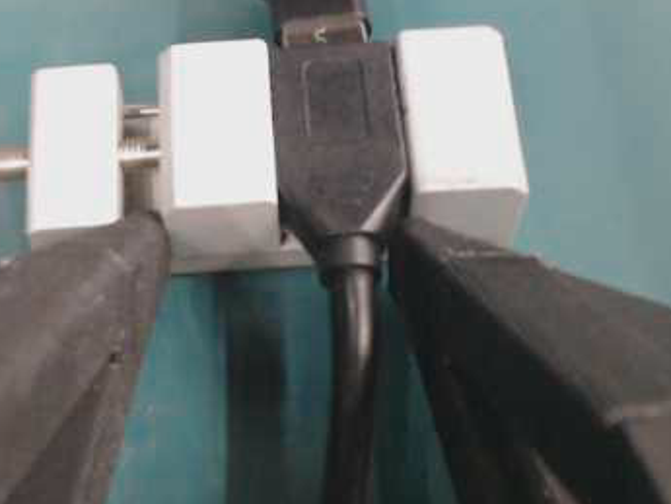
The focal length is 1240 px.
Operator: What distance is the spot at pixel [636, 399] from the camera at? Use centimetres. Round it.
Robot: The camera is 10 centimetres from the spot at pixel [636, 399].
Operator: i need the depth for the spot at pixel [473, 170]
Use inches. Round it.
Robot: About 6 inches from the camera.
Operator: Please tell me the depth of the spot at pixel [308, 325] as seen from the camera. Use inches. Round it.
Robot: I'd estimate 7 inches.
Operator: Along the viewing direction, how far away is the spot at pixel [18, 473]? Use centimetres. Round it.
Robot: Somewhere near 9 centimetres.
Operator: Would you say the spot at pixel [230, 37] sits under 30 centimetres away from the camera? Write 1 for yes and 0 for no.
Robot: 1
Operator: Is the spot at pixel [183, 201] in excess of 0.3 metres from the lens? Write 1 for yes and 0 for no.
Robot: 0
